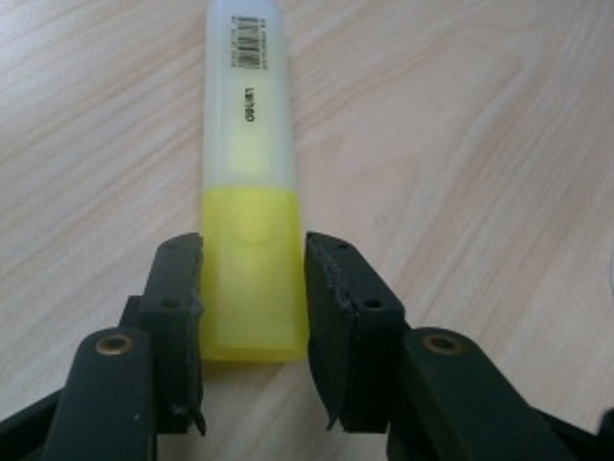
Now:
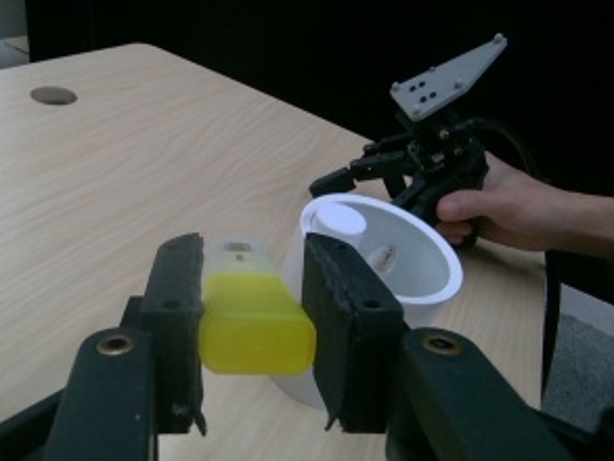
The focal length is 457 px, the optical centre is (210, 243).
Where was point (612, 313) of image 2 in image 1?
out of view
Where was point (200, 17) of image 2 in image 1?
out of view
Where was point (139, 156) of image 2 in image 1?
out of view
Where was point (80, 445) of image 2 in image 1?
on the gripper
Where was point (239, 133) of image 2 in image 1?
out of view
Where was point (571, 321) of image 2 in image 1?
out of view
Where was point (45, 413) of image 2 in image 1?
on the gripper
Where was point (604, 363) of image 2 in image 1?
out of view
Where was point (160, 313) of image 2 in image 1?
on the gripper
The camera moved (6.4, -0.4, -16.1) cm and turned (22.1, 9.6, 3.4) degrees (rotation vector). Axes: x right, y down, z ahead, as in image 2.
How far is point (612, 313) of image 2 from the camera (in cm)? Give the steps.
Match in image 1: out of view, so can't triangulate
Depth by eye: about 143.4 cm
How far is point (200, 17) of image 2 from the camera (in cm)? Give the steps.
Match in image 1: out of view, so can't triangulate
Depth by eye: about 110.9 cm
